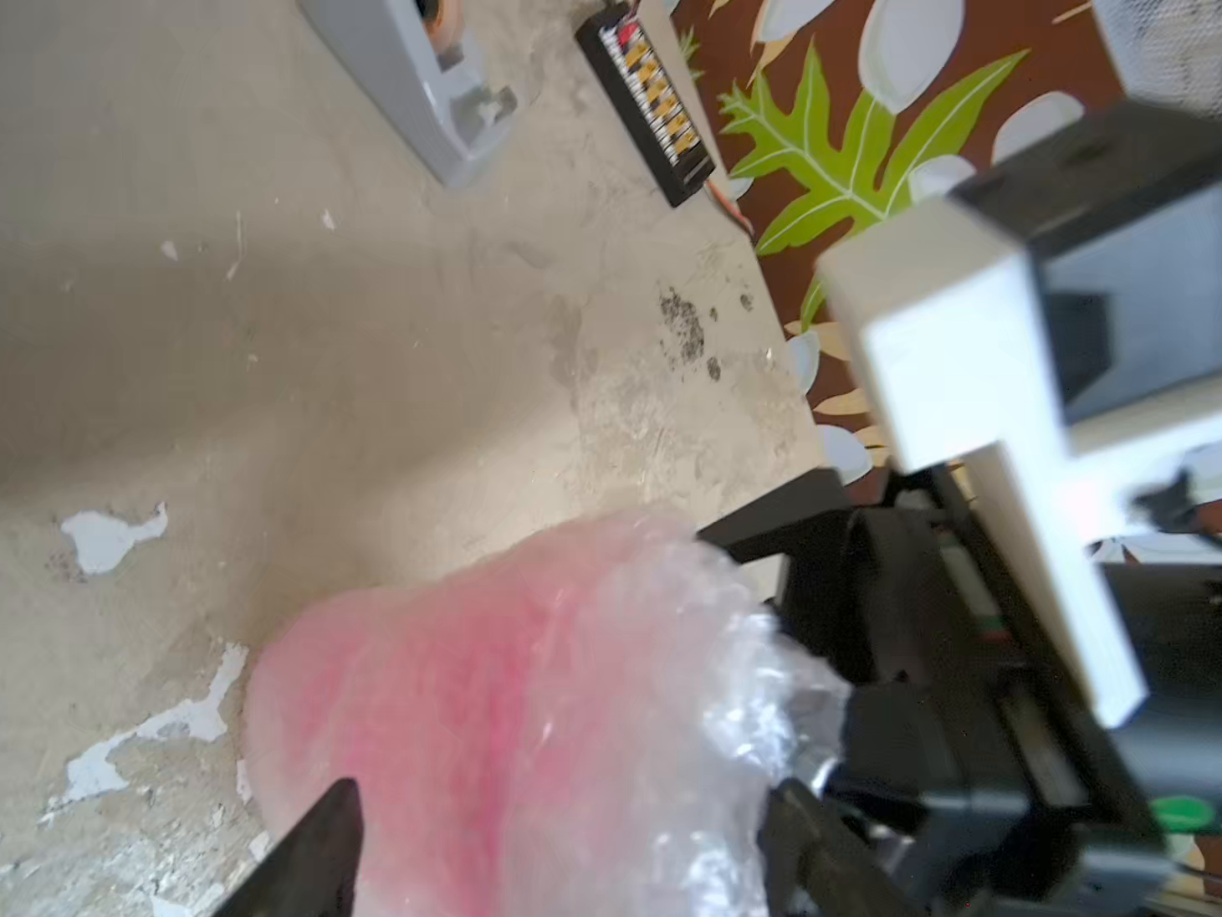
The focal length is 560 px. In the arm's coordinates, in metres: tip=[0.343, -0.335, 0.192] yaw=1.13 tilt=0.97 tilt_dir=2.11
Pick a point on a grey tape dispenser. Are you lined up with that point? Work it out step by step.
Grey tape dispenser: at (411, 87)
Where the gripper would land if lowered vertically: (291, 734)
Error right in the picture: about 0.012 m
Error up in the picture: about 0.292 m
Picture right, in the arm's axes = (cos(yaw), sin(yaw)) = (cos(1.13), sin(1.13)) = (0.427, 0.904)
Picture up, in the arm's axes = (-sin(yaw), cos(yaw)) = (-0.904, 0.427)
Move = error right * picture right + error up * picture up = 0.012 * (0.427, 0.904) + 0.292 * (-0.904, 0.427) = (-0.259, 0.136) m
New position = tip + move = (0.343, -0.335) + (-0.259, 0.136) = (0.084, -0.199) m
Length of the move = sqrt((-0.259)^2 + 0.136^2) = 0.293 m
Lined up (within 0.02 m)? 0.293 >= 0.02, so no
